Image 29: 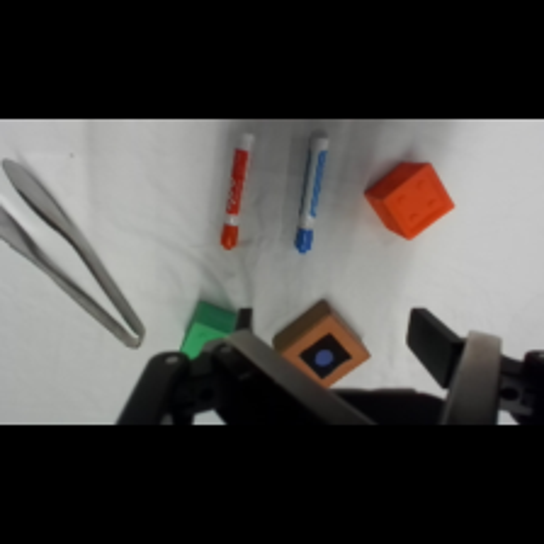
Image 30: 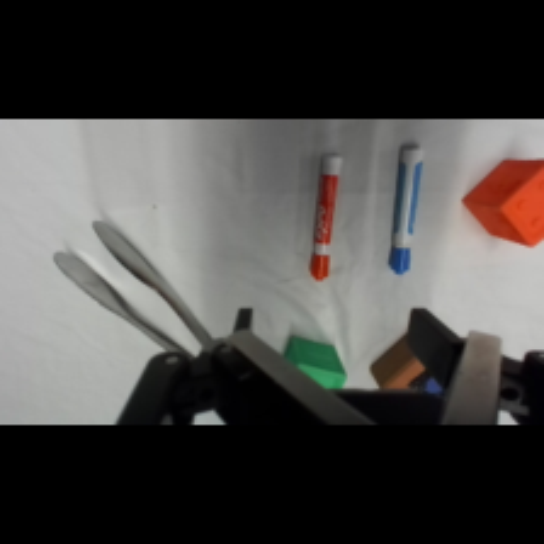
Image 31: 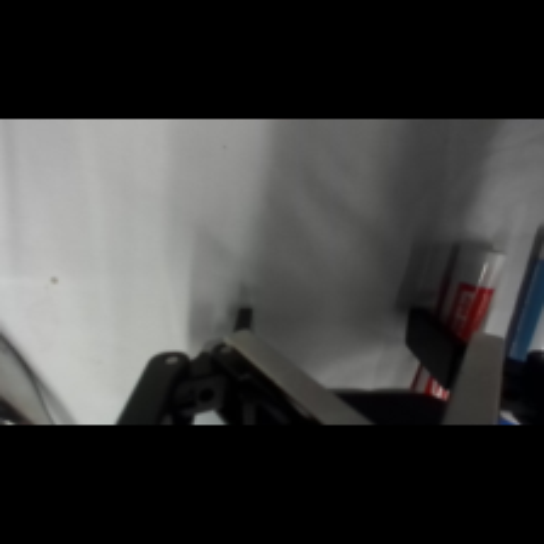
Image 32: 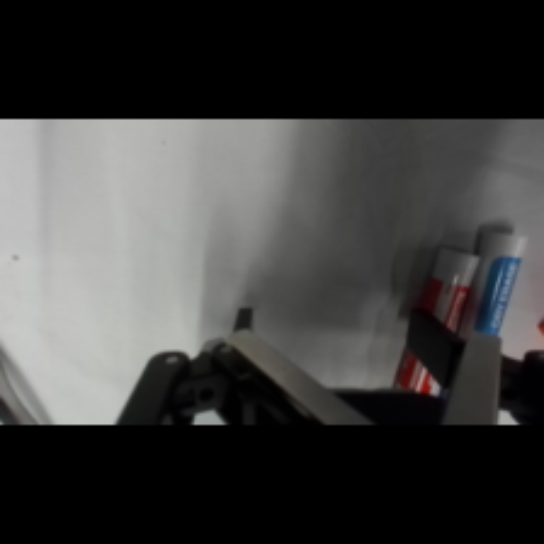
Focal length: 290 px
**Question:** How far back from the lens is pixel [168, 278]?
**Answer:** 0.171 m

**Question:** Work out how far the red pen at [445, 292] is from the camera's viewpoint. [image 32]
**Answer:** 0.158 m

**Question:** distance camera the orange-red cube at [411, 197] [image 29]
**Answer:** 0.296 m

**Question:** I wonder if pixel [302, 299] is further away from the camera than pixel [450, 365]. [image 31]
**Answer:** yes

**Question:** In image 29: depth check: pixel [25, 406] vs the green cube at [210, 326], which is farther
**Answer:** pixel [25, 406]

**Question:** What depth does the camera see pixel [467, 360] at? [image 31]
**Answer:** 0.093 m

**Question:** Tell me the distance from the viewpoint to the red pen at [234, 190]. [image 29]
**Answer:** 0.311 m

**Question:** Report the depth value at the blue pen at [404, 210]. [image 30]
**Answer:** 0.290 m

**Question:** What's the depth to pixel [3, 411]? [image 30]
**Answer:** 0.366 m

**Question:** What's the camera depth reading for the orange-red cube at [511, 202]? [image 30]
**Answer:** 0.258 m

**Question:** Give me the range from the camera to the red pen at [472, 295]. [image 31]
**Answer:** 0.144 m

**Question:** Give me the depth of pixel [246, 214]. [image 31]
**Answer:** 0.143 m

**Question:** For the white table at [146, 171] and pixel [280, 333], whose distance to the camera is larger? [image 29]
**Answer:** pixel [280, 333]

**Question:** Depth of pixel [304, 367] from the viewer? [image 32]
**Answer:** 0.178 m

